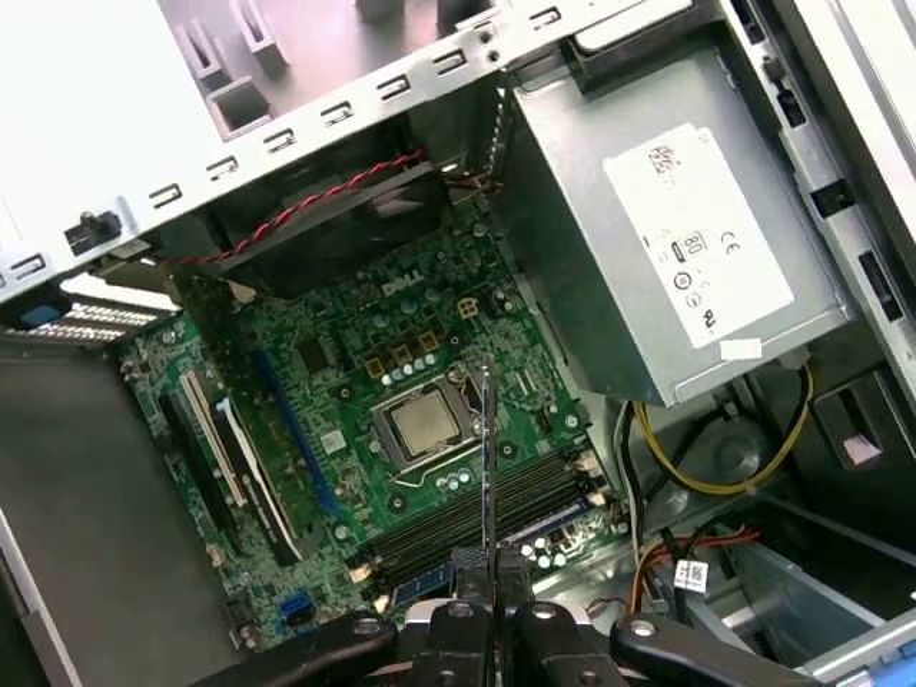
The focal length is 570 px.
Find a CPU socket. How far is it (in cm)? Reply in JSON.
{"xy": [424, 425], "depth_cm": 34.5}
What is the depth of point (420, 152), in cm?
21.9
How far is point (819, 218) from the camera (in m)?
0.205
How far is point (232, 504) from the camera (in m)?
0.343
